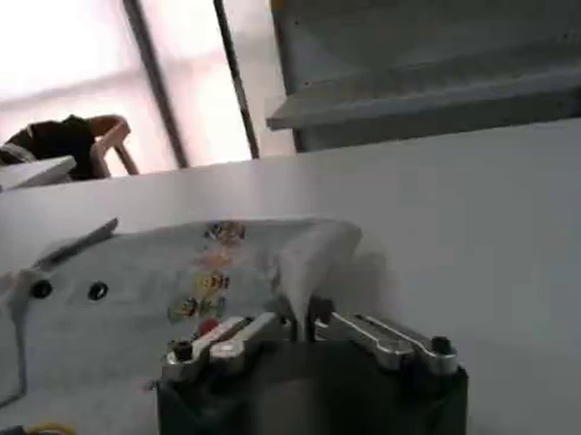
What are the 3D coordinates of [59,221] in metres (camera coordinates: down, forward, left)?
(0.006, 0.513, 0.305)

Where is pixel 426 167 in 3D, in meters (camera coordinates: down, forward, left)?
(-0.053, 0.419, -0.145)

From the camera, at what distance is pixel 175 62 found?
1750 mm

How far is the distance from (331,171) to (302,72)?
40.77 inches

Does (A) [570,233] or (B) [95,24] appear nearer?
(A) [570,233]

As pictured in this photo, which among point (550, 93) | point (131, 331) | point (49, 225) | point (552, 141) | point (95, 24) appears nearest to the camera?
point (131, 331)

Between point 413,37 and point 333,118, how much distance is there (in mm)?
468

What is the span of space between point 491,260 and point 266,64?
1532 millimetres

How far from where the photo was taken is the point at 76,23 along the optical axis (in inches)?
70.89

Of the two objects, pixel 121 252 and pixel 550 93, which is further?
pixel 550 93

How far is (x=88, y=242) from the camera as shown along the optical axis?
0.351 m

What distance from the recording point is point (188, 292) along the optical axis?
10.47 inches

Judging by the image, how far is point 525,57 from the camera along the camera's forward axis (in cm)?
107.5

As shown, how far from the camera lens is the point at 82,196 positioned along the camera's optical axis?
596 millimetres

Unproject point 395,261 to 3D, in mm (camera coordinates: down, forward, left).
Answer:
(32, 281, -75)

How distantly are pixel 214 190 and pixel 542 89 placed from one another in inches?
33.17

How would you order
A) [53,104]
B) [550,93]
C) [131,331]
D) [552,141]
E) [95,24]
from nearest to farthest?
[131,331]
[552,141]
[550,93]
[95,24]
[53,104]

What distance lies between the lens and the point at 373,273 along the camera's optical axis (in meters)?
0.273

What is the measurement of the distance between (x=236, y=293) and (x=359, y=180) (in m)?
0.224

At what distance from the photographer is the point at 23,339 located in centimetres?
27.3

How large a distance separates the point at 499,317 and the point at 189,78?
178.7 cm

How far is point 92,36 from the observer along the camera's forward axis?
1.808 m
